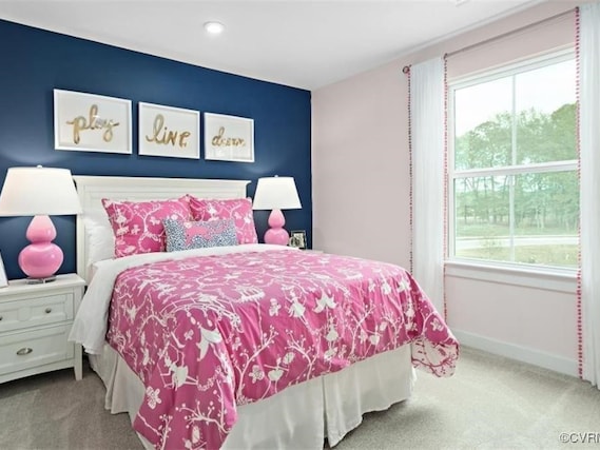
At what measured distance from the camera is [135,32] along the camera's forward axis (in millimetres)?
2973

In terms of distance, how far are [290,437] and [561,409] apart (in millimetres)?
1555

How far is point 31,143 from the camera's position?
2.79 metres

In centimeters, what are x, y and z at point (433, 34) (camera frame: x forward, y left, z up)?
(318, -108, 155)

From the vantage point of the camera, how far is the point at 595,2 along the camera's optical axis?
2.47m

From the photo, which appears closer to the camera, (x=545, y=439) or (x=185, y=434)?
(x=185, y=434)

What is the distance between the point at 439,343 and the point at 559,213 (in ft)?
4.73

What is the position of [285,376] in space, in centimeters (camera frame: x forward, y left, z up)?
(164, 6, -65)

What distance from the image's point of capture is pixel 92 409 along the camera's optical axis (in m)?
2.17

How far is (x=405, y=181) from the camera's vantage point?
3.65 m

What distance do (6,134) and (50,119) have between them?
1.01 ft

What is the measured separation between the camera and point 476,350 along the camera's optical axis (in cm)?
313

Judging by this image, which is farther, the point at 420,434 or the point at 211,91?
the point at 211,91

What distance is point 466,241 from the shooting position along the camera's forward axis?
132 inches

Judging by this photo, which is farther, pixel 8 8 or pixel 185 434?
pixel 8 8

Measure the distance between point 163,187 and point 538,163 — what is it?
2.98 metres

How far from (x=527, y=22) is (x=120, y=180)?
3286 mm

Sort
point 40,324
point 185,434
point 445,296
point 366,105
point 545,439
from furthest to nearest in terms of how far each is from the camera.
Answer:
point 366,105 > point 445,296 > point 40,324 > point 545,439 > point 185,434

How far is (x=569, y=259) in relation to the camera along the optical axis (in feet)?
9.05

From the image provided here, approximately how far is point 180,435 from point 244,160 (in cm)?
305

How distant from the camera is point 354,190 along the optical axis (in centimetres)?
416

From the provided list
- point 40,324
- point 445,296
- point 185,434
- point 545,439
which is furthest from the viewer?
point 445,296

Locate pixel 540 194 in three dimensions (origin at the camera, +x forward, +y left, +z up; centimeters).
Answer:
(289, -175, 22)
